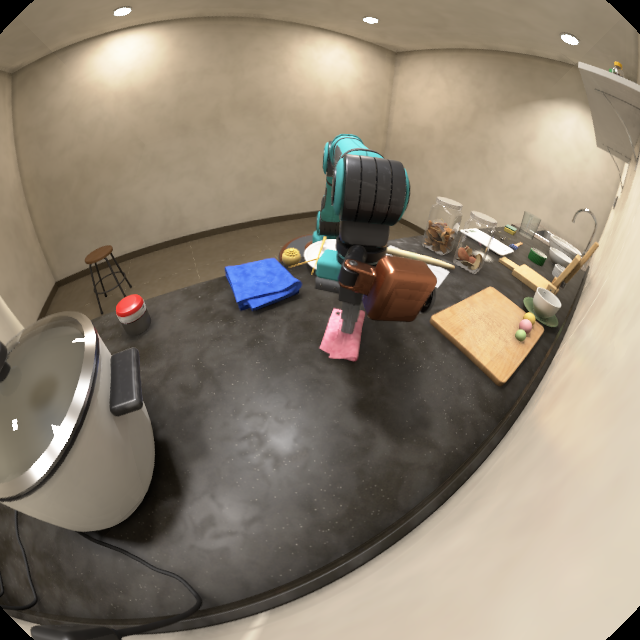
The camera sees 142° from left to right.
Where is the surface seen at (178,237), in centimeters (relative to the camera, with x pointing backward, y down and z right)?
(-243.4, -90.0, -154.3)

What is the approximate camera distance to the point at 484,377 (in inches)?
15.40

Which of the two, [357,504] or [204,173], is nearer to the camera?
[357,504]

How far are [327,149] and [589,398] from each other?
2.629 feet

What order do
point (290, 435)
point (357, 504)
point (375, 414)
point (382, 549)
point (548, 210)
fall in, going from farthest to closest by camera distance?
point (548, 210)
point (375, 414)
point (290, 435)
point (357, 504)
point (382, 549)

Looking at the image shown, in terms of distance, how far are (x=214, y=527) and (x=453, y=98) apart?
3489 mm

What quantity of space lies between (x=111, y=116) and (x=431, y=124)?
132.82 inches

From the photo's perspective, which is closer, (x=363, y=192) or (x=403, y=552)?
(x=403, y=552)

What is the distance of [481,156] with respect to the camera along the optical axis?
6.322ft

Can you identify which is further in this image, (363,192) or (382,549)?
(363,192)

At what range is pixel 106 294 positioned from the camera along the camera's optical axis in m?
1.731

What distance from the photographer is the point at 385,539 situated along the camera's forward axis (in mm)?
177

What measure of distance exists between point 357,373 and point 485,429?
226 mm

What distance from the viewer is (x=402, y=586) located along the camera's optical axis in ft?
0.252

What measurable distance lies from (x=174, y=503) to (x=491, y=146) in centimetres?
313.8

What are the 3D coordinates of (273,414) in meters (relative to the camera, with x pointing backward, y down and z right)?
(-0.330, 0.128, -0.063)

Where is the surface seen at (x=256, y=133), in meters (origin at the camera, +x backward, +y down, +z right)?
(-2.154, -1.943, -0.662)

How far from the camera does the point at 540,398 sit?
0.766ft

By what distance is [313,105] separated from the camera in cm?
219.6

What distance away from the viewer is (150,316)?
45.5 cm

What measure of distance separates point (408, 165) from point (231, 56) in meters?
2.465

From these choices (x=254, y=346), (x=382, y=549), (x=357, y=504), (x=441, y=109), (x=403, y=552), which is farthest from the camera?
(x=441, y=109)

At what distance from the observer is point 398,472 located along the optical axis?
27.4cm
